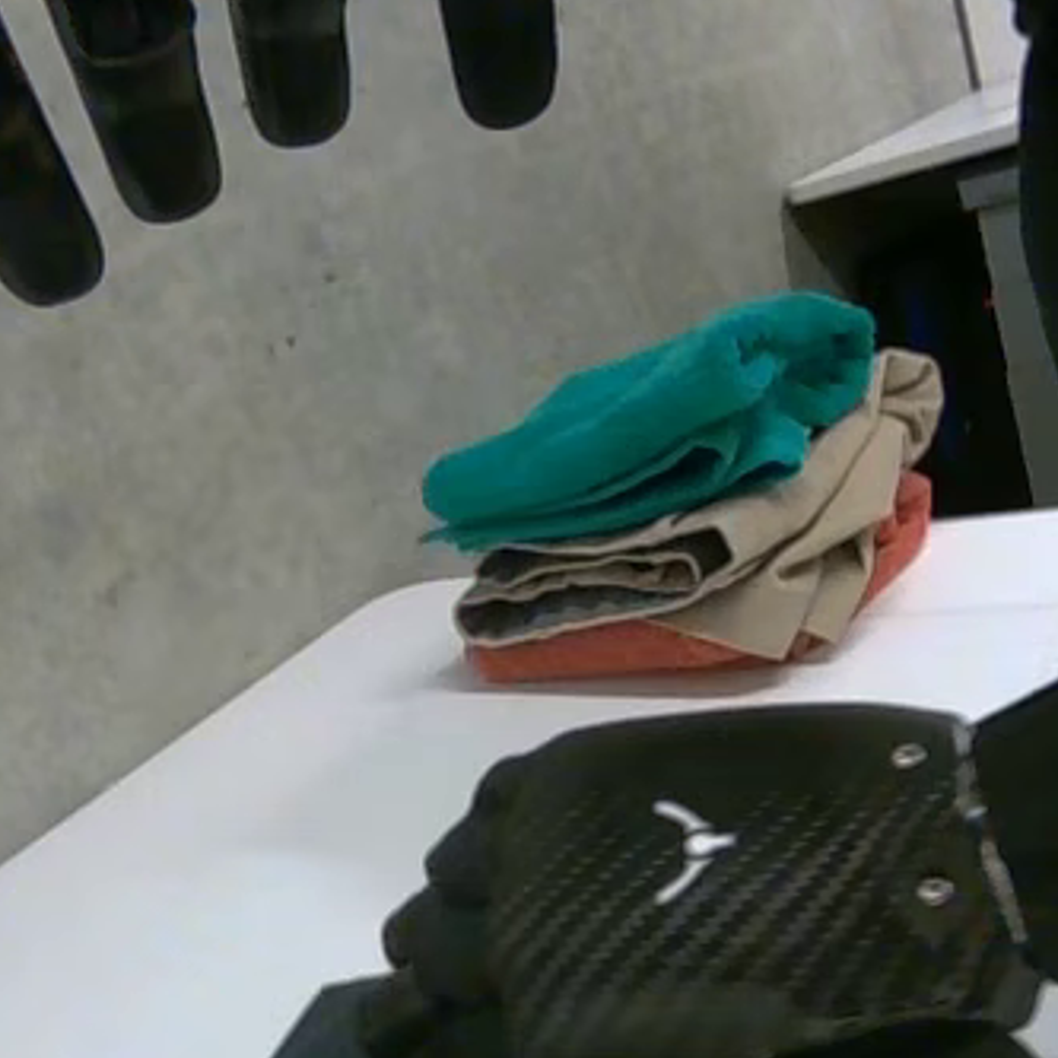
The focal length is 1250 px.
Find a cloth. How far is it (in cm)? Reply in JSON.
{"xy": [697, 417], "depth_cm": 56.9}
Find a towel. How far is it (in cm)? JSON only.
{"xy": [621, 646], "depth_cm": 64.5}
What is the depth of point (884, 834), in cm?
22.2
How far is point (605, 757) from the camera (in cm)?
25.3
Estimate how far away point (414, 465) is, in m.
1.05
